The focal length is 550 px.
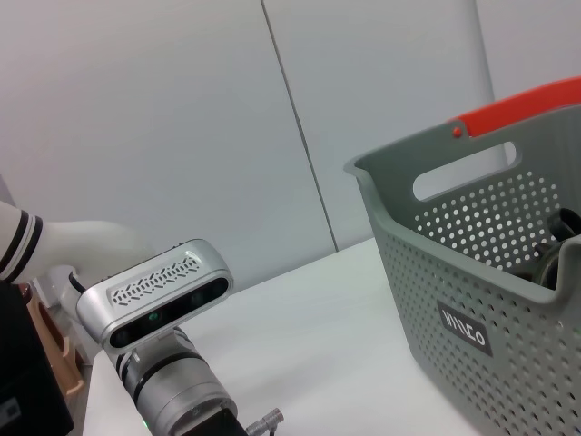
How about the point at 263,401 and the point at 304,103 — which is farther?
the point at 304,103

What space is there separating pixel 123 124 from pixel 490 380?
58.8 cm

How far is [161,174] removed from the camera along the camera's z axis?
0.778m

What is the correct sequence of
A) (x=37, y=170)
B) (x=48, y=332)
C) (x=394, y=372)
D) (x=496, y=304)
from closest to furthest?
1. (x=496, y=304)
2. (x=394, y=372)
3. (x=37, y=170)
4. (x=48, y=332)

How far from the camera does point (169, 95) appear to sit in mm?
760

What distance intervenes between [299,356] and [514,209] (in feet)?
0.882

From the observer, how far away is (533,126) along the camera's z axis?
524 mm

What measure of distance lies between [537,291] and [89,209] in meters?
0.645

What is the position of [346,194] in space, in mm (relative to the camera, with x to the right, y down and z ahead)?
(78, -40, 852)

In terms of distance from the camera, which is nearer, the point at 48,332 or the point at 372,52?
the point at 372,52

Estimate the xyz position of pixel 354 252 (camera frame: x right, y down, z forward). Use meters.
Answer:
(0.089, 0.048, 0.837)

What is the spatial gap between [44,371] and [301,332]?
0.397m

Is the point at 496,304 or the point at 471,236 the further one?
the point at 471,236

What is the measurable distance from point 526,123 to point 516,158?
0.035m

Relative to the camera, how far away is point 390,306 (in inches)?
25.10

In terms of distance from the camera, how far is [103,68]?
2.401ft

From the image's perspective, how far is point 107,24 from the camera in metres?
0.722

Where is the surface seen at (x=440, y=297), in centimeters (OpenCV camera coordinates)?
(9.7, 5.1, 37.0)

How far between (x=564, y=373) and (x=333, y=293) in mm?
457

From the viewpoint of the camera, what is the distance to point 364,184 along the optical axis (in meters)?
0.422

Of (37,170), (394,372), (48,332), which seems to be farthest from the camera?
(48,332)

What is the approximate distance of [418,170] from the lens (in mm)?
514

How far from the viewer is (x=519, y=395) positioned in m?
0.318
